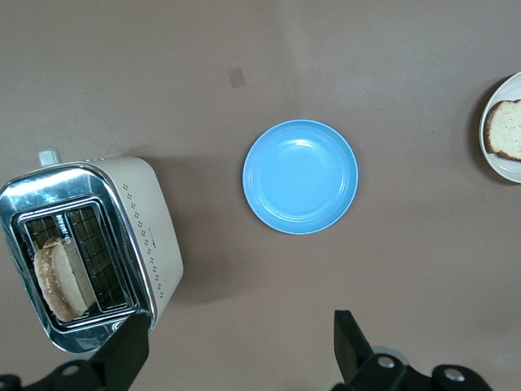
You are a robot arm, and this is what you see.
- Scanning the image from left to right, would you reach the toaster before or after the gripper?
- before
- If the gripper's shell got scuffed by the toaster, which side, right or left in the camera's view, would the scuff least likely be on?
- right
